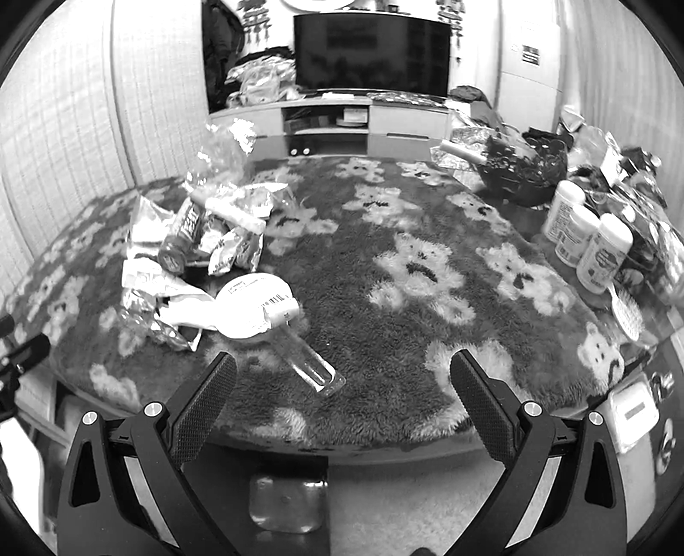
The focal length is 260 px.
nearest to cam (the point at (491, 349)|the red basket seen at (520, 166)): The point at (491, 349).
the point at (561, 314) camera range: 21 cm.
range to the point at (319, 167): 49 cm.
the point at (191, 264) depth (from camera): 23 cm.
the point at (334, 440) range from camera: 16 cm.
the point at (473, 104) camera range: 134 cm.
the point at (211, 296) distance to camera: 22 cm.
